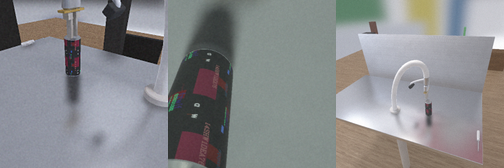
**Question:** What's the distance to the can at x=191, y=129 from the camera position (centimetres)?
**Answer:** Somewhere near 15.1 centimetres.

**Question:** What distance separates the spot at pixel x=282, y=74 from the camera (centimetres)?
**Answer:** Looks like 25.8 centimetres.

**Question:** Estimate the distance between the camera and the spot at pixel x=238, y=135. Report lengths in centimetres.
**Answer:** Depth: 30.9 centimetres.

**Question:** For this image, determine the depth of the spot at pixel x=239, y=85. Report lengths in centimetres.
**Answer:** About 26.5 centimetres.

